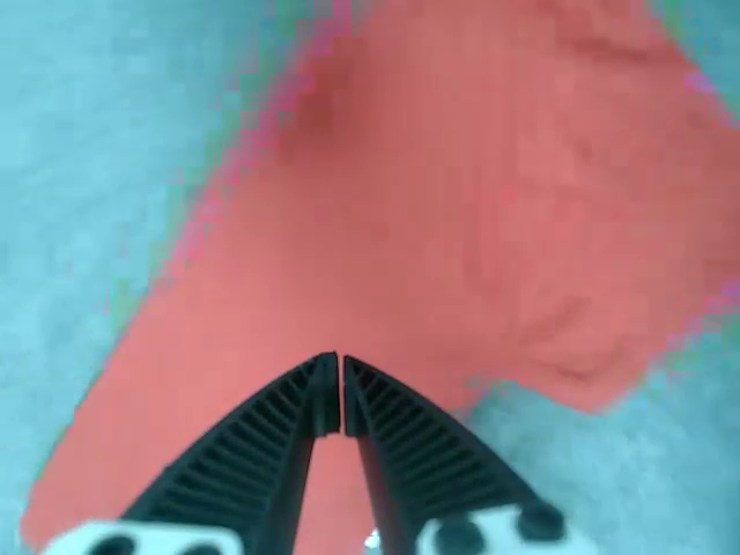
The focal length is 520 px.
<question>Report the depth value at the spot at 613,442. I need it in cm. Tell me briefly.</question>
<answer>The depth of the spot at 613,442 is 23.2 cm.</answer>
<question>The spot at 490,481: less than 10 cm from camera? (yes/no)</question>
<answer>yes</answer>
<question>Tell me how far into the scene the spot at 681,288 sits, measured from the camera. I need it in cm. Tell me briefly.</question>
<answer>From the viewpoint of this photo, the spot at 681,288 is 21.6 cm away.</answer>
